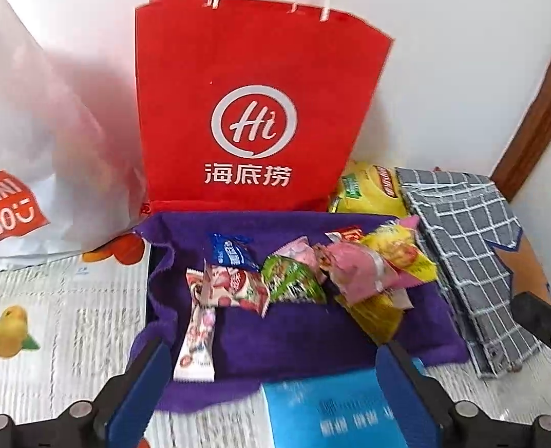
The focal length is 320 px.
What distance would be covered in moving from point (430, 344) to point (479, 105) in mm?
436

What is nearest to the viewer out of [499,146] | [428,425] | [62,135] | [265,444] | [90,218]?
[428,425]

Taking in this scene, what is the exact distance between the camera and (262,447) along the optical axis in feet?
0.696

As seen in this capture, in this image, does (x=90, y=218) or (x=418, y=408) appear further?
(x=90, y=218)

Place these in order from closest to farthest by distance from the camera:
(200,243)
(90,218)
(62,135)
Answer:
(62,135) < (90,218) < (200,243)

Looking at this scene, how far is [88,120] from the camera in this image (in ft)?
0.932

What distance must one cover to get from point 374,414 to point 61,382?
0.958 feet

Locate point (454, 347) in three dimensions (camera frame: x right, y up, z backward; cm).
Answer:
(20.2, -13.2, -29.3)

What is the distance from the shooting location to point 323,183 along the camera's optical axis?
1.227 feet

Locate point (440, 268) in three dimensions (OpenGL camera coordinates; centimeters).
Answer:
(23.0, -5.7, -39.4)

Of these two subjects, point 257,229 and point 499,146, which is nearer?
point 257,229

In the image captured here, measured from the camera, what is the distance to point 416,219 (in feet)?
1.183

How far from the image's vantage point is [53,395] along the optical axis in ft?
0.707

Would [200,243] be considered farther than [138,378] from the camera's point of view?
Yes

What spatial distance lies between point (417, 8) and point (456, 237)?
0.347 m

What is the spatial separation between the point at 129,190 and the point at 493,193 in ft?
1.896

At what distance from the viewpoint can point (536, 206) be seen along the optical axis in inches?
20.16

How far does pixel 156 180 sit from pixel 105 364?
20.3 cm

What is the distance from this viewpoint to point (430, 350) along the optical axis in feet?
0.946

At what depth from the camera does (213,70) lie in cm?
25.6

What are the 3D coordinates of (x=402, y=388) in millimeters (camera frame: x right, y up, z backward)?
(40, -50, -83)

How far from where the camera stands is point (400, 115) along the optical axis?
461mm

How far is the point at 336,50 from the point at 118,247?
0.325 m
